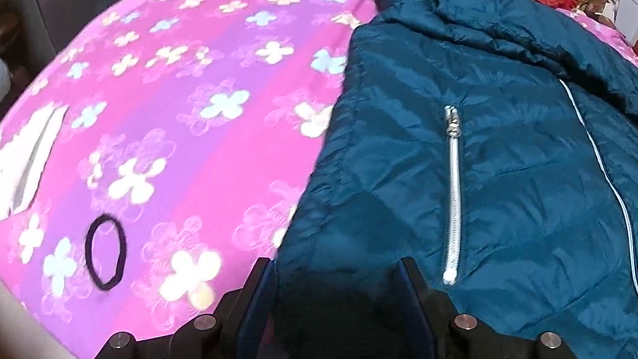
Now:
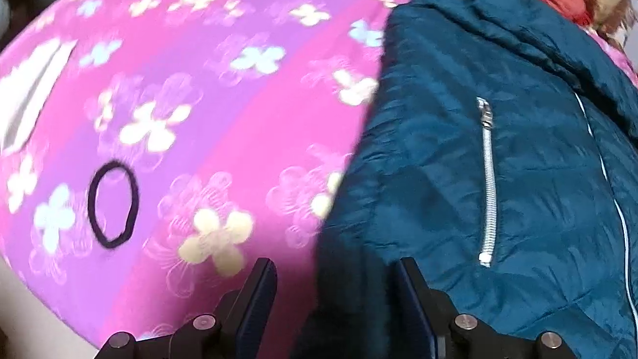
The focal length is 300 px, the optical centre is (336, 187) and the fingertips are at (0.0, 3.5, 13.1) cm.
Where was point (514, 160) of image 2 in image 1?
[484, 166]
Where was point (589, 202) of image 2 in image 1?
[579, 196]
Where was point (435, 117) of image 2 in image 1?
[388, 138]
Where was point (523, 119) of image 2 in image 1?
[497, 120]
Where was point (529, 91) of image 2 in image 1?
[504, 89]
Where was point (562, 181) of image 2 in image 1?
[544, 179]
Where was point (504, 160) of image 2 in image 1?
[472, 168]
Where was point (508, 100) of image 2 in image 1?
[479, 103]
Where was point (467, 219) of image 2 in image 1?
[427, 237]
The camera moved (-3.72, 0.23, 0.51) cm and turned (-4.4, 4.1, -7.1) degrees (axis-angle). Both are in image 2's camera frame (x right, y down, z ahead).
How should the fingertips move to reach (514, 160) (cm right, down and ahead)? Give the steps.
In image 1: (484, 166)
Lens distortion: too large to triangulate
Depth ≈ 18.4 cm
Right of the camera ≈ 12.4 cm
Down from the camera ≈ -1.9 cm
From the fingertips = (right, down, depth) − fingertips = (12.4, -1.9, 18.4) − (0.0, 3.5, 13.1) = (12.4, -5.4, 5.3) cm
Between the fingers? no
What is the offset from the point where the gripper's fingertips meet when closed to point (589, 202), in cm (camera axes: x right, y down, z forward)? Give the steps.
In image 1: (579, 196)
Lens distortion: too large to triangulate
Depth ≈ 18.0 cm
Right of the camera ≈ 20.6 cm
Down from the camera ≈ 1.2 cm
From the fingertips = (right, down, depth) − fingertips = (20.6, 1.2, 18.0) − (0.0, 3.5, 13.1) = (20.6, -2.3, 4.9) cm
Between the fingers? no
